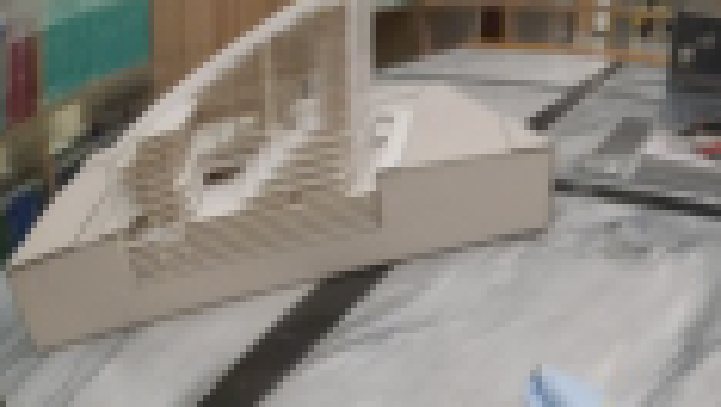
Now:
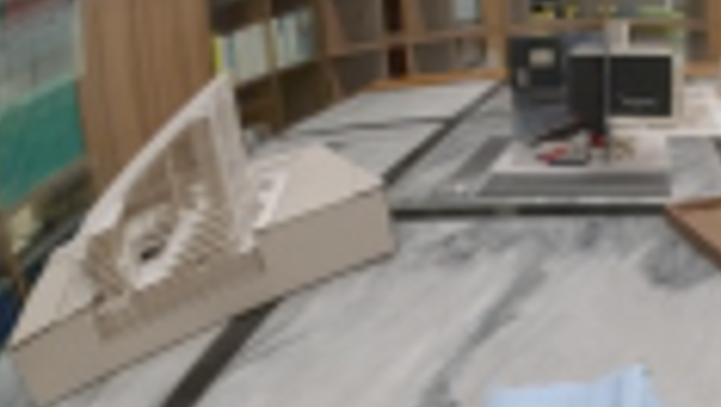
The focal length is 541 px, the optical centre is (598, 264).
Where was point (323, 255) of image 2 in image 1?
[460, 218]
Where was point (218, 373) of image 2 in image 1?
[304, 353]
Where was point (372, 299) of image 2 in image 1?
[526, 286]
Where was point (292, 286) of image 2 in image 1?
[413, 251]
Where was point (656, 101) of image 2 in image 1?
out of view
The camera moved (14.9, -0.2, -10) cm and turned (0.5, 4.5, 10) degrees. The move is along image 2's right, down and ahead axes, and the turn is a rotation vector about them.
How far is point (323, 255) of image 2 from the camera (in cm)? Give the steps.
Same point in image 1: (460, 218)
Lens distortion: too large to triangulate
Depth: about 56.3 cm
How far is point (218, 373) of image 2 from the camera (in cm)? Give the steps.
Same point in image 1: (304, 353)
Lens distortion: too large to triangulate
Depth: about 41.7 cm
